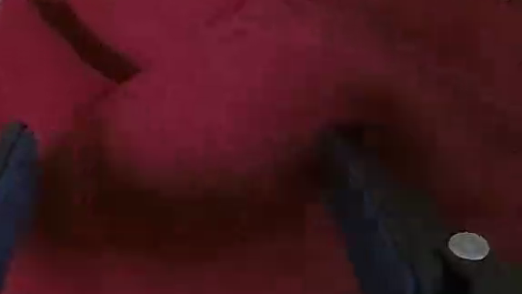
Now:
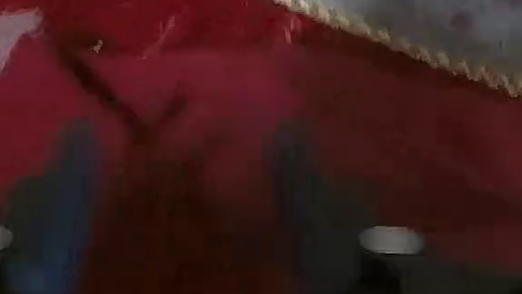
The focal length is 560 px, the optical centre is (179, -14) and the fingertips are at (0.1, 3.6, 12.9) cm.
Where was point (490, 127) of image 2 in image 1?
[491, 36]
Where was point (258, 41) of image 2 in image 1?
out of view
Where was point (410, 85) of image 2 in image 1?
out of view
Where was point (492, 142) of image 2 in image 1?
[494, 51]
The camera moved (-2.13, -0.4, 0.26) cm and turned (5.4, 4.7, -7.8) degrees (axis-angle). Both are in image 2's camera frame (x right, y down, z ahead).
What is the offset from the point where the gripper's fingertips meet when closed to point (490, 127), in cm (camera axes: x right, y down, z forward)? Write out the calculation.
In image 1: (491, 36)
Lens distortion: too large to triangulate
Depth ≈ 15.2 cm
Right of the camera ≈ 9.8 cm
Down from the camera ≈ 4.4 cm
From the fingertips = (right, down, depth) − fingertips = (9.8, 4.4, 15.2) − (0.1, 3.6, 12.9) = (9.7, 0.8, 2.3) cm
Is that point where the fingertips would close? no
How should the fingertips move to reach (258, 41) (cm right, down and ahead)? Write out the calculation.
In image 1: out of view, so can't triangulate
Depth ≈ 20.1 cm
Right of the camera = (x − centre x) × depth ÷ focal length = (258 − 179) × 20.1 ÷ 560 = 2.8 cm
Down from the camera = (y − centre y) × depth ÷ focal length = (41 − (-14)) × 20.1 ÷ 560 = 2.0 cm
From the fingertips = (right, down, depth) − fingertips = (2.8, 2.0, 20.1) − (0.1, 3.6, 12.9) = (2.7, -1.6, 7.2) cm
Is that point where the fingertips would close? no
